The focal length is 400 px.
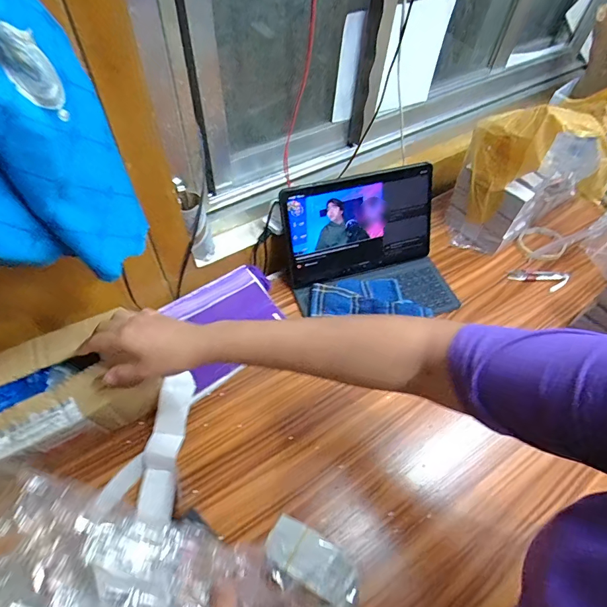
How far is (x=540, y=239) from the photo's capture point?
0.79m

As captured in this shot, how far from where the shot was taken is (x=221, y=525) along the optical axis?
48.2 cm

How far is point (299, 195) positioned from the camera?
2.027 ft

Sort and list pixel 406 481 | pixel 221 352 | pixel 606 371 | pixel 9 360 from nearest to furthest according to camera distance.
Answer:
pixel 606 371
pixel 221 352
pixel 9 360
pixel 406 481

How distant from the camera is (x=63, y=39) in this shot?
0.901 ft

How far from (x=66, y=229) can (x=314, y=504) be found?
16.34 inches

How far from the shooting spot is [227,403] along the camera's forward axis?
0.57 metres

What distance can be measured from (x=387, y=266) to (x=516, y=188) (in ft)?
0.83

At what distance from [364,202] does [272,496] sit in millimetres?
460

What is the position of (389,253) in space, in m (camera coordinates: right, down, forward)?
(0.156, -0.090, 0.720)

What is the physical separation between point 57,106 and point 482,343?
1.144ft

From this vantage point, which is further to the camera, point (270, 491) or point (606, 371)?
point (270, 491)

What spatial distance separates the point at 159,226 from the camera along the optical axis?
531 mm

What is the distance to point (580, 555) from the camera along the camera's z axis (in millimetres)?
235

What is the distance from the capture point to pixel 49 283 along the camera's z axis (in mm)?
483

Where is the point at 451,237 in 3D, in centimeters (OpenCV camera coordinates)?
(29.4, -13.2, 79.0)

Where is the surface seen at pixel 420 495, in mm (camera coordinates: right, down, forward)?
(151, 249, 517)

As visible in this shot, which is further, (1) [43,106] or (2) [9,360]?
(2) [9,360]

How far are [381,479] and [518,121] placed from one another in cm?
55.7

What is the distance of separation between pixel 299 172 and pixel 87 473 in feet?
1.83

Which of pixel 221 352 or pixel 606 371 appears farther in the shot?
pixel 221 352

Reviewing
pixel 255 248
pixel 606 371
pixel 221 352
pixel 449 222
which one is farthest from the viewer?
pixel 449 222

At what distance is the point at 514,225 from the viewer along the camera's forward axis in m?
0.73
